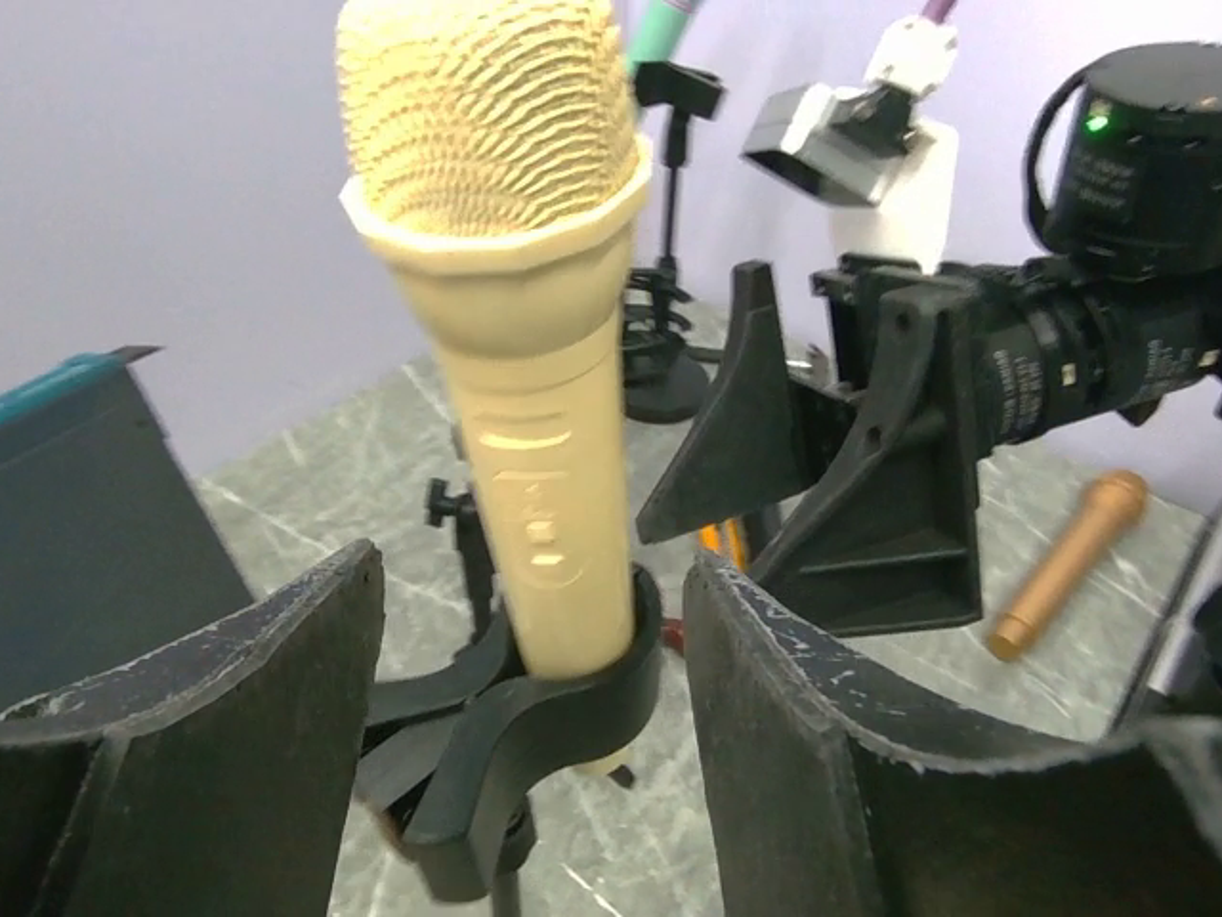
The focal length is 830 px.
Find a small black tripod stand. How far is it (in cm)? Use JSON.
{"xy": [667, 381], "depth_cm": 84.1}
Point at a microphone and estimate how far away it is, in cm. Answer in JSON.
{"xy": [493, 195], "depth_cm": 11.7}
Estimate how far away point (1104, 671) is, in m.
0.60
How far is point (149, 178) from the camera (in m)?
0.62
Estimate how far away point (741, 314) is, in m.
0.33
